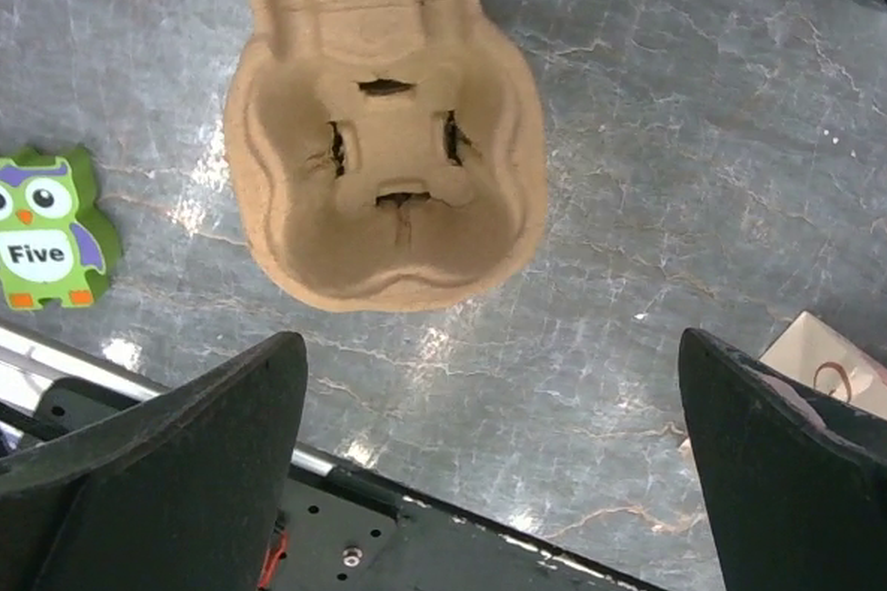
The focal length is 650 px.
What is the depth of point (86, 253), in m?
0.280
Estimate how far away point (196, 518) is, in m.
0.095
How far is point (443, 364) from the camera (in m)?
0.348
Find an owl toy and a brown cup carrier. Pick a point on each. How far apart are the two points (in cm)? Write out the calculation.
Owl toy: pixel (30, 226), depth ≈ 27.3 cm
Brown cup carrier: pixel (385, 174), depth ≈ 26.1 cm
Difference across the image ≈ 15.5 cm
Depth difference = 27.3 - 26.1 = 1.2 cm
Total distance = √(difference across the image² + depth difference²) = √(15.5² + 1.2²) = 15.5 cm
